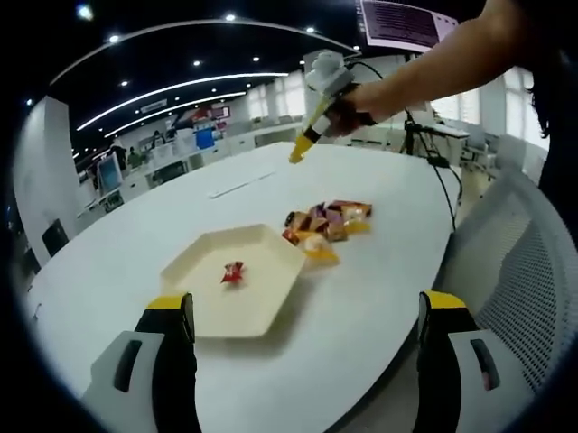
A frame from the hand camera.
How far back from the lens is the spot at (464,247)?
22.8 cm
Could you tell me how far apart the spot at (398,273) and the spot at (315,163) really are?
57.4 cm
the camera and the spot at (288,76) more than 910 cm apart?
no
